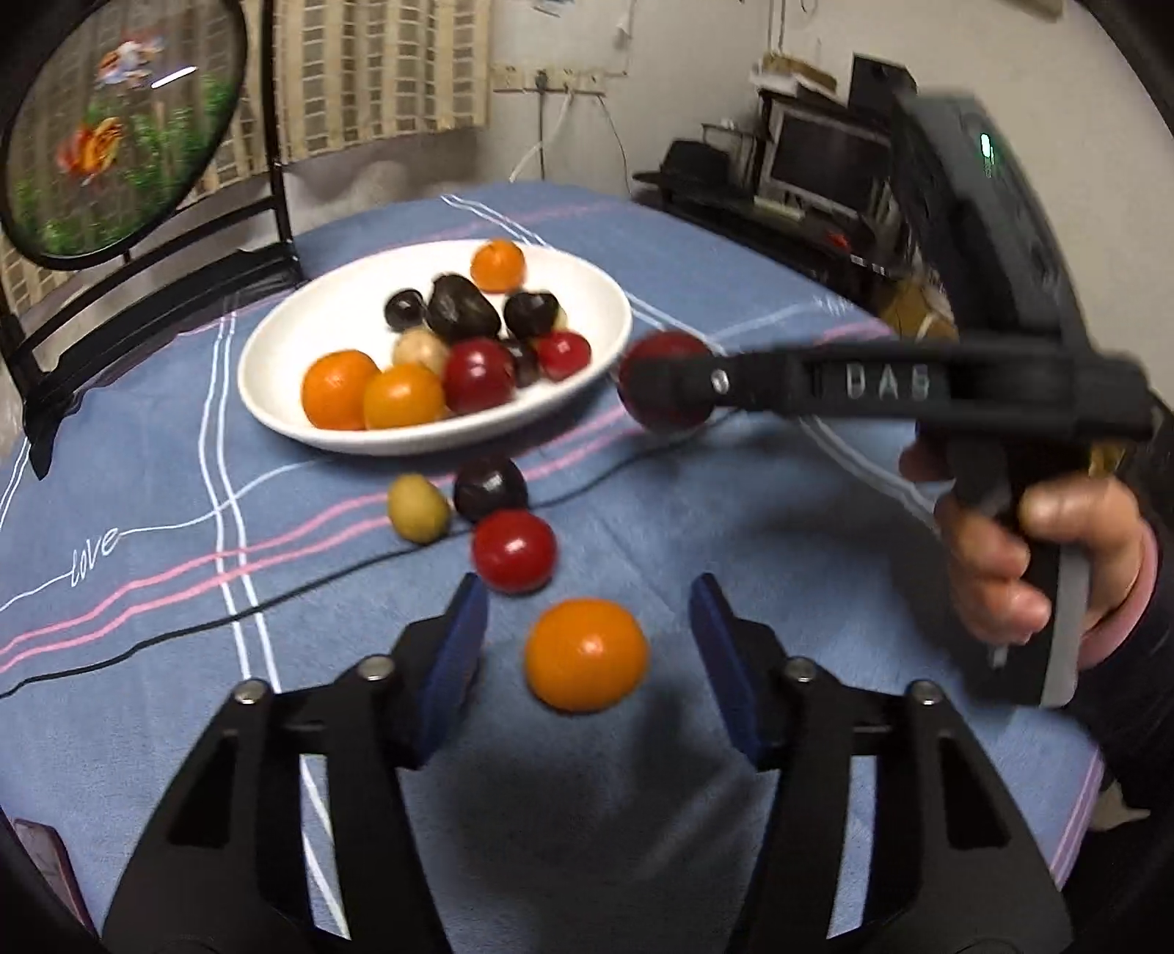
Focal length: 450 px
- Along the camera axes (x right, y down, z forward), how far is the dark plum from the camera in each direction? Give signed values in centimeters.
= -3.9, 0.9, 17.8
